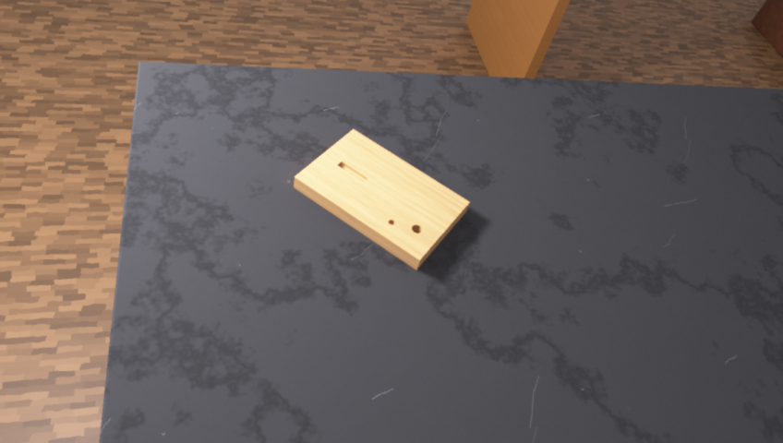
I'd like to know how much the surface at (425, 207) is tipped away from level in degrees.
0°
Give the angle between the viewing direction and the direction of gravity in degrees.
41°
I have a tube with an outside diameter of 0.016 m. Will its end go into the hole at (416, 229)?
Nope
